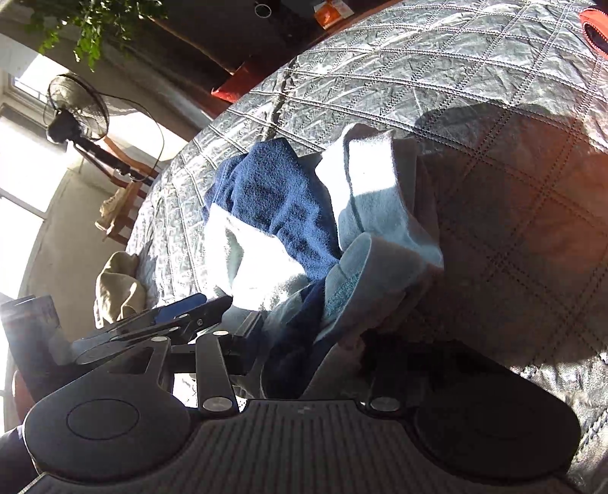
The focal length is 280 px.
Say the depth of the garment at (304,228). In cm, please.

about 16 cm

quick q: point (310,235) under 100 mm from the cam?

no

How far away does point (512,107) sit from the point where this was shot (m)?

about 0.13 m

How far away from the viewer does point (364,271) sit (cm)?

about 10 cm

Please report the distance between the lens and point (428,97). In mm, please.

about 189 mm

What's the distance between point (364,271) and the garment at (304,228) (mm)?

about 69 mm

